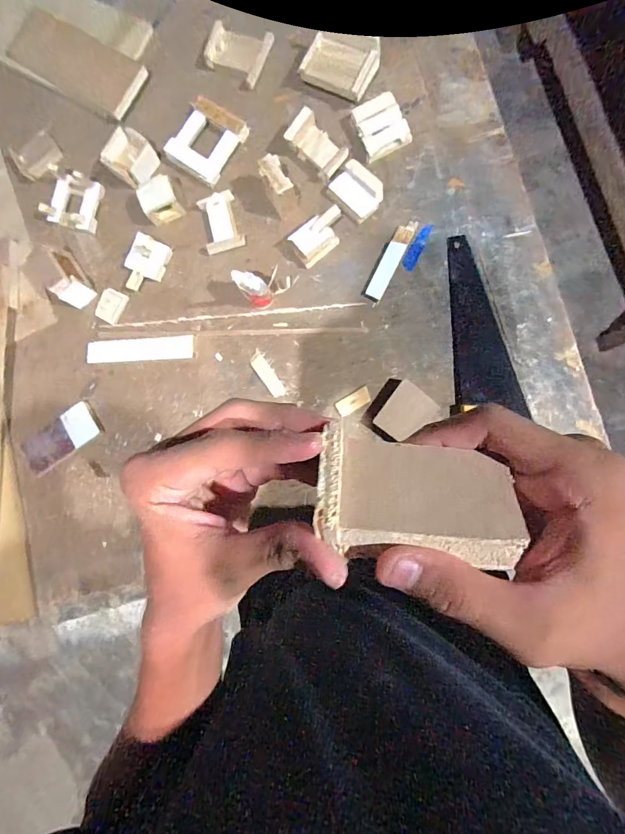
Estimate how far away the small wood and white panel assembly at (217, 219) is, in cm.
69.8
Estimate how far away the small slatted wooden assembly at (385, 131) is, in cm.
65.2
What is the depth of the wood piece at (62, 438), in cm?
73.5
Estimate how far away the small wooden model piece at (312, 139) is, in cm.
66.6
